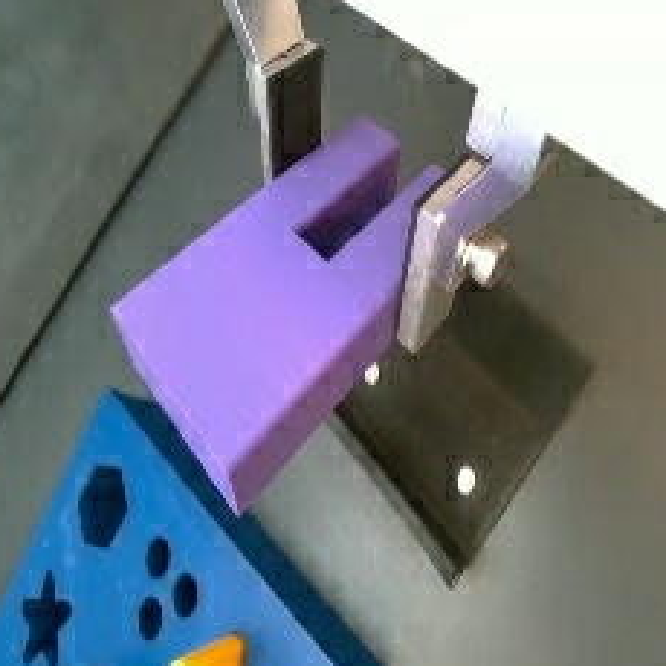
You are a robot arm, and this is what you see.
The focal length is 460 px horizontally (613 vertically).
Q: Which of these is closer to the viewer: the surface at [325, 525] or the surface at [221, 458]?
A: the surface at [221, 458]
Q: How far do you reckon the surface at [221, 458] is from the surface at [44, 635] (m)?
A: 0.295 m
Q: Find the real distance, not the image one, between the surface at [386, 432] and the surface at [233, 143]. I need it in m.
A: 0.233 m
